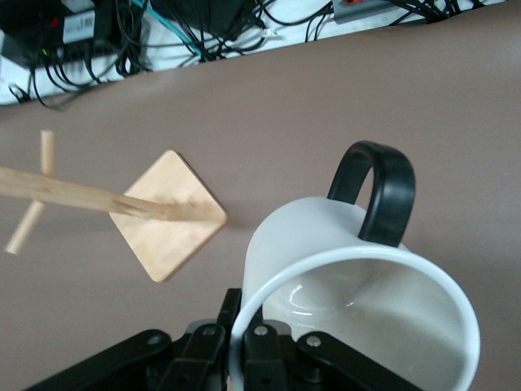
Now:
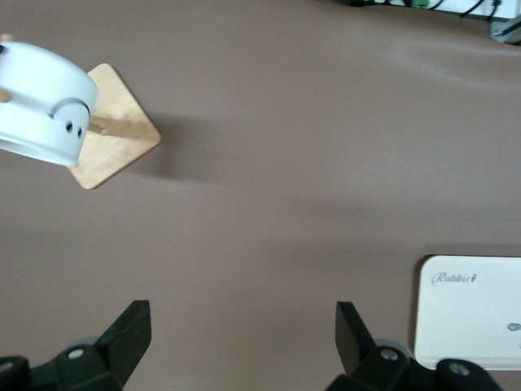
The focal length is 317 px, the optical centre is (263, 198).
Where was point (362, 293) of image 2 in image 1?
out of view
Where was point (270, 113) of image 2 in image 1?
hidden
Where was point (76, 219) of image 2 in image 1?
[148, 317]
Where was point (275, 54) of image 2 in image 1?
[344, 100]
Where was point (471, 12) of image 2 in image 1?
out of view
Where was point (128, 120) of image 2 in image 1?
[193, 202]
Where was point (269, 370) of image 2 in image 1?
out of view
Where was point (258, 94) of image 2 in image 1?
[331, 148]
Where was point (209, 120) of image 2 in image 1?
[278, 188]
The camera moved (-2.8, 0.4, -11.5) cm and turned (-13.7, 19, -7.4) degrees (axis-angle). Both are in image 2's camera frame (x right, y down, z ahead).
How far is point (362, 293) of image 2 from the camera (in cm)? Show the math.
Match in image 1: out of view, so can't triangulate
Depth by eye ~ 59.3 cm
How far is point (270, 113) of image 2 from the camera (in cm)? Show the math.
Match in image 1: hidden, so can't triangulate
Depth by eye ~ 56.3 cm
